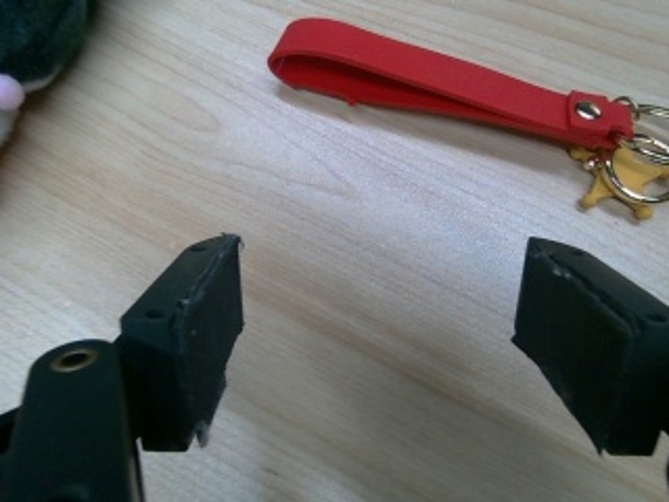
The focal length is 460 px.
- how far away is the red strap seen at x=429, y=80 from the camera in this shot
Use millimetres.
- About 131 mm.
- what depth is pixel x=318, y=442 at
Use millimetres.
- Its depth is about 122 mm.
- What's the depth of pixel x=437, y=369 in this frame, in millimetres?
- 126 mm, roughly.
